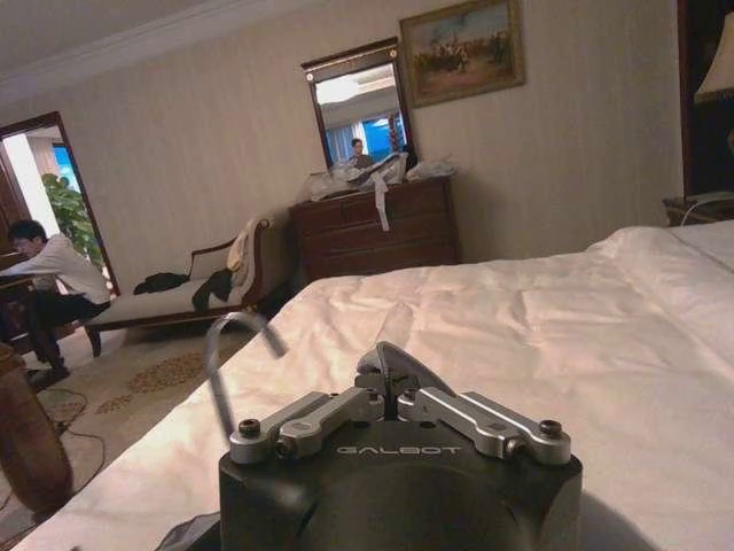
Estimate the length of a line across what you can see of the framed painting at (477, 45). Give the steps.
Physical size ≈ 79.9 cm
Edge pixels: (407, 61), (519, 37)
Size in the image = √((519 - 407)² + (61 - 37)²) = 115 px
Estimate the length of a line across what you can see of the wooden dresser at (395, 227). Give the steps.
Physical size ≈ 114.6 cm
Edge pixels: (298, 242), (454, 219)
Size in the image = √((454 - 298)² + (242 - 219)²) = 158 px
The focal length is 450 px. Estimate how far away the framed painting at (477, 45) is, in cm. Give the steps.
Distance = focal length · physical size / size in the image = 450 · 79.9 / 115 = 312.7 cm
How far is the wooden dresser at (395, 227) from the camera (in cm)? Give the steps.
Distance = focal length · physical size / size in the image = 450 · 114.6 / 158 = 326.4 cm
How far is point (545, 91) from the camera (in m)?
3.202
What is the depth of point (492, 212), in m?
3.505
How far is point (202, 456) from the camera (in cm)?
75.9
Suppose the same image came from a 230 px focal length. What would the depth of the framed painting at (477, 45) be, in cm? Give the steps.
Distance = focal length · physical size / size in the image = 230 · 79.9 / 115 = 159.8 cm
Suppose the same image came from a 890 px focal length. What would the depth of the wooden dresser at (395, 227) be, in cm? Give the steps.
Distance = focal length · physical size / size in the image = 890 · 114.6 / 158 = 645.5 cm
